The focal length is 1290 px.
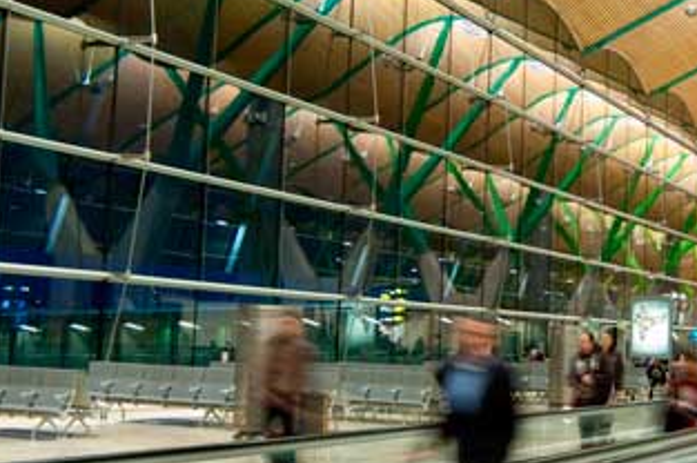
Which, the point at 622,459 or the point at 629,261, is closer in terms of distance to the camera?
the point at 622,459

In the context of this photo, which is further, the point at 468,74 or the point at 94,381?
the point at 468,74

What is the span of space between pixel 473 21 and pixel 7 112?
1413 centimetres

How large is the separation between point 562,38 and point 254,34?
1333 cm

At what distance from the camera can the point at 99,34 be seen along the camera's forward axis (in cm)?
1838

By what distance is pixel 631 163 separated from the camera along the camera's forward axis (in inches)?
1431

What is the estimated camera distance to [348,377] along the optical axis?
23235 millimetres

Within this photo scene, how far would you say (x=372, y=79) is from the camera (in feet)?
80.3

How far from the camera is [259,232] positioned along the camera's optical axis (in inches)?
833

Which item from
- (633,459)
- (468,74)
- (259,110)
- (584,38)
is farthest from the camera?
(584,38)

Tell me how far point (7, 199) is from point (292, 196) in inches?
240

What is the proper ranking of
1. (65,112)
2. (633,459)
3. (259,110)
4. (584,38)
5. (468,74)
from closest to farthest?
(633,459) < (65,112) < (259,110) < (468,74) < (584,38)

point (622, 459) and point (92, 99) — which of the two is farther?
point (92, 99)

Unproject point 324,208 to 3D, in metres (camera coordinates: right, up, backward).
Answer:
(-0.41, 0.41, -22.57)

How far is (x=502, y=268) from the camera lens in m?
28.6

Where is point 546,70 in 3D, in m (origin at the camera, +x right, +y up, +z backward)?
(4.94, 4.03, -31.85)

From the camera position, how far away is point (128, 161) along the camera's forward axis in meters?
18.5

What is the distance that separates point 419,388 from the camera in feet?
78.9

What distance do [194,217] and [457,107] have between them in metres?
9.23

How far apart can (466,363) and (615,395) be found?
58.0ft

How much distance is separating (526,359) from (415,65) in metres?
8.13

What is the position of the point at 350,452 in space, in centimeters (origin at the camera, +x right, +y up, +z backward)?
(3, -199, -1167)

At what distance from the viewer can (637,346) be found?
25198 millimetres
